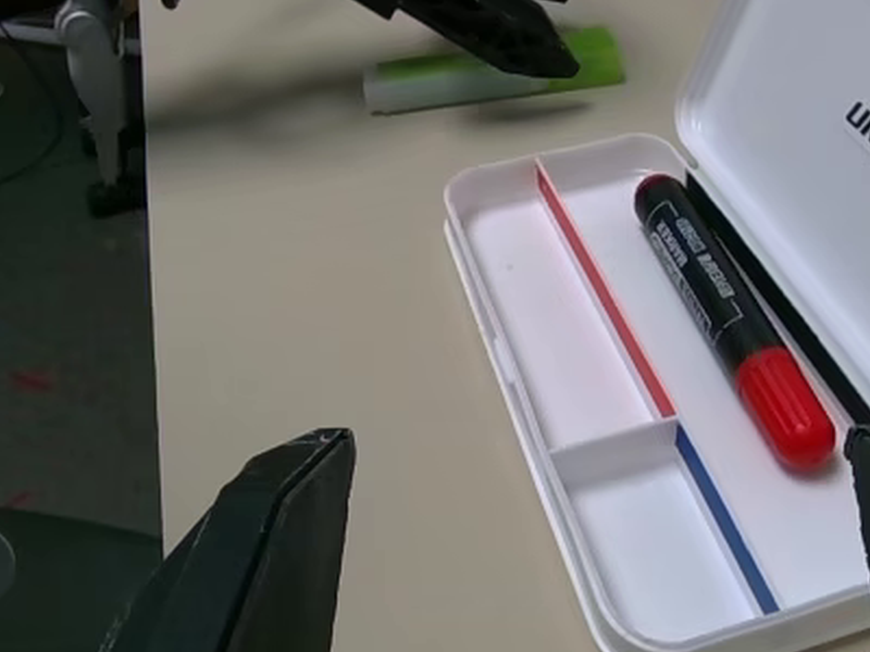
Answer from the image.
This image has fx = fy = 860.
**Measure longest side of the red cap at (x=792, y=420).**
3.5 cm.

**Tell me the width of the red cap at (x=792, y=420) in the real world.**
1.6 cm.

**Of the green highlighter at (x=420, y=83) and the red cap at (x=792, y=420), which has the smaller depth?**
The red cap.

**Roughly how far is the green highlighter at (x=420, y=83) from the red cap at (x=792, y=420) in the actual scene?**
23.2 cm.

